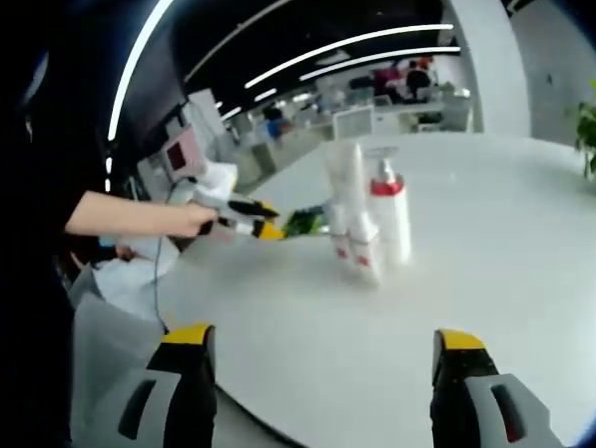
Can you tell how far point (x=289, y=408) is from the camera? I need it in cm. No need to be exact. It's about 16 centimeters away.
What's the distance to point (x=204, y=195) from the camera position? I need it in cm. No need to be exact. Roughly 33 centimeters.
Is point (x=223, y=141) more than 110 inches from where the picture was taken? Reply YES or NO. YES
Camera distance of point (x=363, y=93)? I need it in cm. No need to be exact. The camera is 391 centimeters from point (x=363, y=93).
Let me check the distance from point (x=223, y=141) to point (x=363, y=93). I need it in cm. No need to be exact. The distance is about 319 centimeters.
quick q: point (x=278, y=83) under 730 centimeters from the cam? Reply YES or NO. YES
